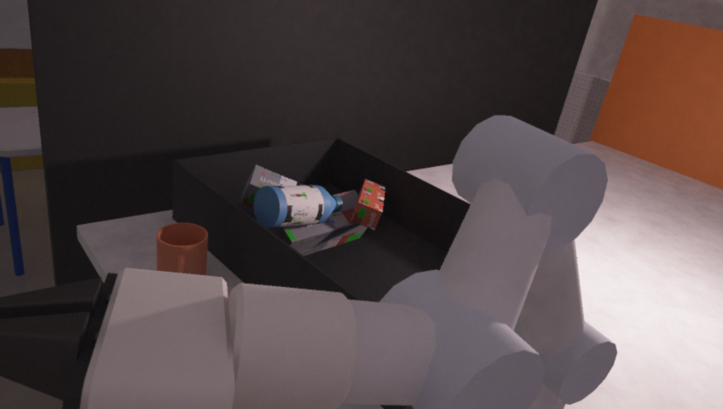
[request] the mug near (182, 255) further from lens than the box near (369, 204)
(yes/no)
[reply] no
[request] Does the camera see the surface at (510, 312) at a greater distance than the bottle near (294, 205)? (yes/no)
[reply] no
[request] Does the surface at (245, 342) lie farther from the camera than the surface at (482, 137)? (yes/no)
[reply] no
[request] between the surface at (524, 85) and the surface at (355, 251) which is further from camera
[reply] the surface at (524, 85)
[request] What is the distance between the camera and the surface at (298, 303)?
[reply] 27.0 cm
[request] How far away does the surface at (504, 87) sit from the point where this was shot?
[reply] 186.6 cm
